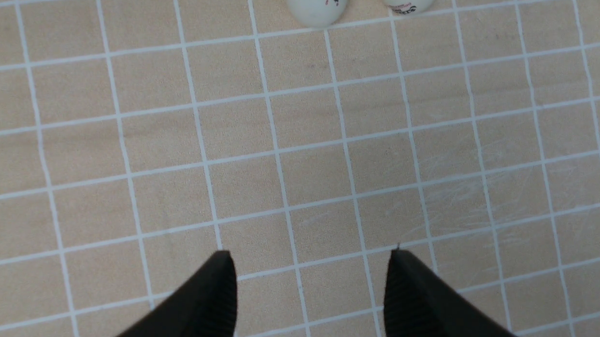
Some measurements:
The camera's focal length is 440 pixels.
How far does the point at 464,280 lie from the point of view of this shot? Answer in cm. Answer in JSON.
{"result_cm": 31.0}
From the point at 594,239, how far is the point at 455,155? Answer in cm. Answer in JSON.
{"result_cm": 12.6}
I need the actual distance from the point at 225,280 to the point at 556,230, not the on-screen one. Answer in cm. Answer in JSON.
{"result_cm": 30.2}
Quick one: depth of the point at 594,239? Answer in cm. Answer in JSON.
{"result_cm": 32.5}
